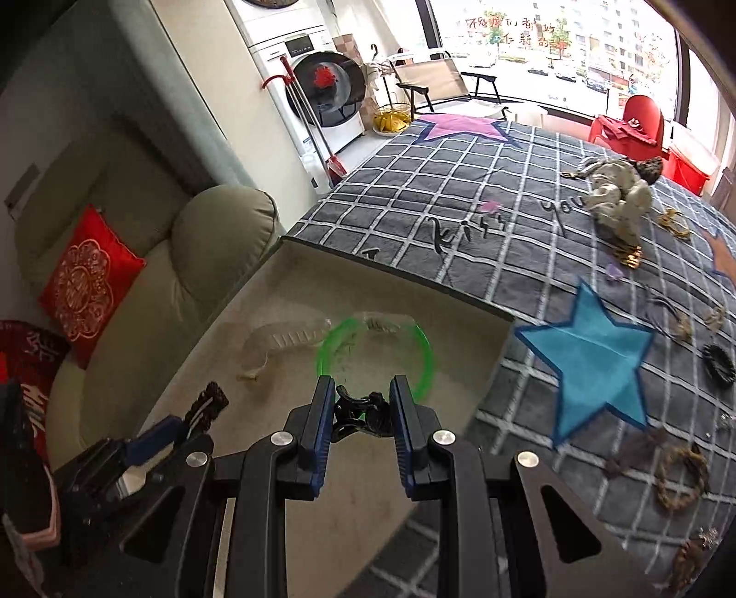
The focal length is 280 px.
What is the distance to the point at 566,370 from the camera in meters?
0.148

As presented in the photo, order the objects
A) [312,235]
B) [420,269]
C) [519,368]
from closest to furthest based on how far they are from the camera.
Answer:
[519,368] → [420,269] → [312,235]

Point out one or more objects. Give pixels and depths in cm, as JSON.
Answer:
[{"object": "grid-patterned blanket", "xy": [460, 193], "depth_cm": 26.6}]

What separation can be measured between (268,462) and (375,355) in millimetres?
133

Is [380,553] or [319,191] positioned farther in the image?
[319,191]

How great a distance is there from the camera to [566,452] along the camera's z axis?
121 mm

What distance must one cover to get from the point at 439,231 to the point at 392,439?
0.592 feet

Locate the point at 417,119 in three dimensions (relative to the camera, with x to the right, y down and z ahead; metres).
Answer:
(0.104, -0.351, 0.414)

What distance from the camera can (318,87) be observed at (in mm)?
1171

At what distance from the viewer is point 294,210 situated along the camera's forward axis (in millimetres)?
1138

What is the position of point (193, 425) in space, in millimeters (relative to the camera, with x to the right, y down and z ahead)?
(-116, 78, 162)

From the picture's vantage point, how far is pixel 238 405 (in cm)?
19.9

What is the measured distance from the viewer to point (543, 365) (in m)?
0.156

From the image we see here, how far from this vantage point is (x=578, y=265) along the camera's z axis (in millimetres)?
184

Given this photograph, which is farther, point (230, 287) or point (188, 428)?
point (230, 287)

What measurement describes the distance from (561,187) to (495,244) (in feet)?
0.458

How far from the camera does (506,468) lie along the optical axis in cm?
6.1

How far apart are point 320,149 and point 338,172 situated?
0.135 meters
